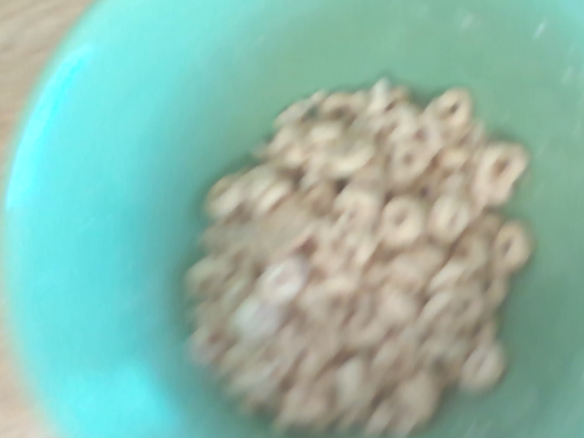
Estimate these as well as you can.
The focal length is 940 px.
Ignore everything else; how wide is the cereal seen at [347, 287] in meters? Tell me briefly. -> Probably around 0.090 m.
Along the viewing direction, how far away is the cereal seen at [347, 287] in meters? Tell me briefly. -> It's 0.267 m away.
